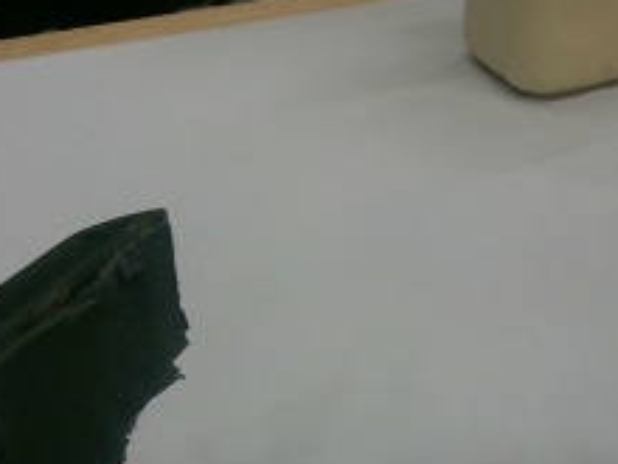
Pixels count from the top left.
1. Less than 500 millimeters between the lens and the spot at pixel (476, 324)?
yep
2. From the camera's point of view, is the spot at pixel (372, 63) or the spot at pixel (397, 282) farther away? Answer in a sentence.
The spot at pixel (372, 63) is more distant.
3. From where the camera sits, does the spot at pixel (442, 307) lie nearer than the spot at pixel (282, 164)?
yep
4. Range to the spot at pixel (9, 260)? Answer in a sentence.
The camera is 255 millimeters from the spot at pixel (9, 260).
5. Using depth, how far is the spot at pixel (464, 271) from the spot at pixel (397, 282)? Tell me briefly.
Roughly 25 millimeters in a straight line.
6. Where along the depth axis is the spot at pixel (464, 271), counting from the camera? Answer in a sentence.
I'd say 217 millimeters.
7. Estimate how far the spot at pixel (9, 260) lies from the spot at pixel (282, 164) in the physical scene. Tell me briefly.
roughly 112 millimeters
